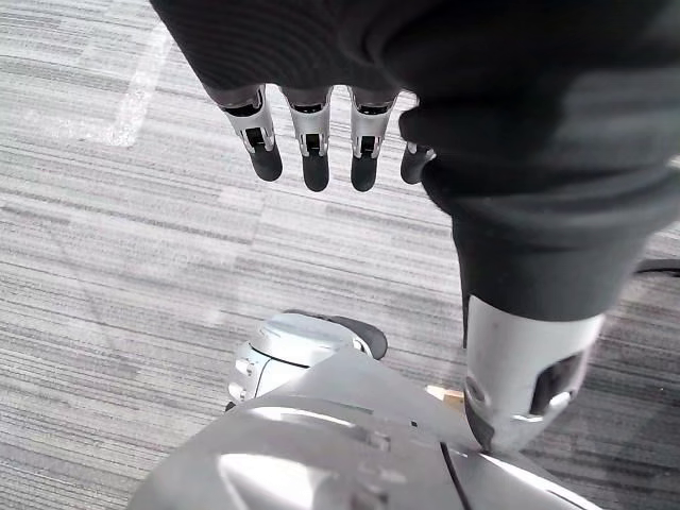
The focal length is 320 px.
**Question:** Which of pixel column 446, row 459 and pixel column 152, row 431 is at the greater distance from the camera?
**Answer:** pixel column 152, row 431

